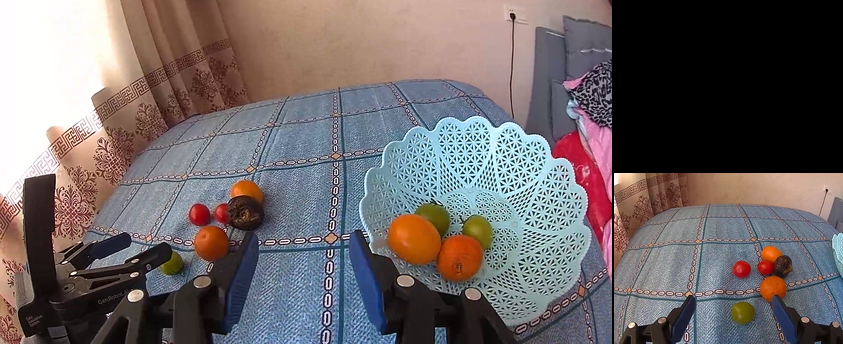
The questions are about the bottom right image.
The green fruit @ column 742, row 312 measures 3 centimetres across.
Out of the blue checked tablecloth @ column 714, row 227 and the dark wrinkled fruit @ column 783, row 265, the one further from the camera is the blue checked tablecloth.
